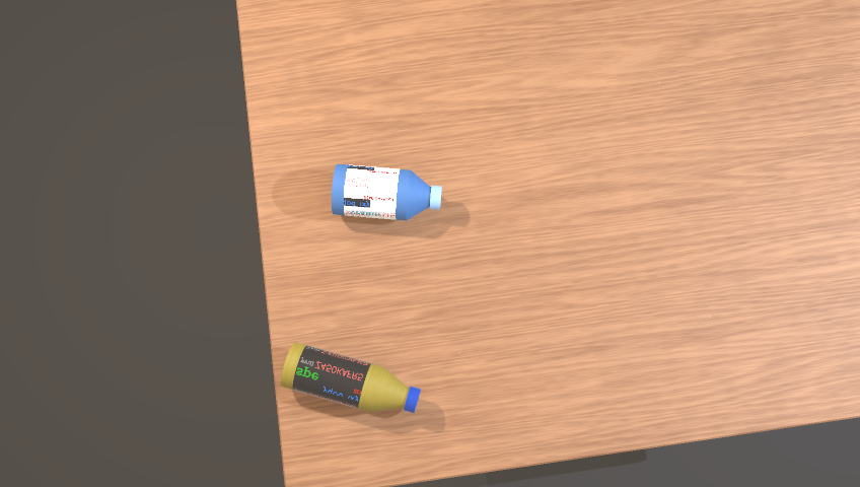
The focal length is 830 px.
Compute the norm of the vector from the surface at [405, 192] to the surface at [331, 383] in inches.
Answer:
9.6
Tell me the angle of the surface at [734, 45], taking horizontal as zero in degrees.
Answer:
0
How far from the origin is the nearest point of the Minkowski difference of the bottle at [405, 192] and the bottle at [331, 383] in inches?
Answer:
6.5
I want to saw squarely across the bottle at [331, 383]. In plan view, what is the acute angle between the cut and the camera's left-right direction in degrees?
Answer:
74
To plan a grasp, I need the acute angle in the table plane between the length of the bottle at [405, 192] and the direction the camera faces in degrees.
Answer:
85
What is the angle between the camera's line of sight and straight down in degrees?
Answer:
13
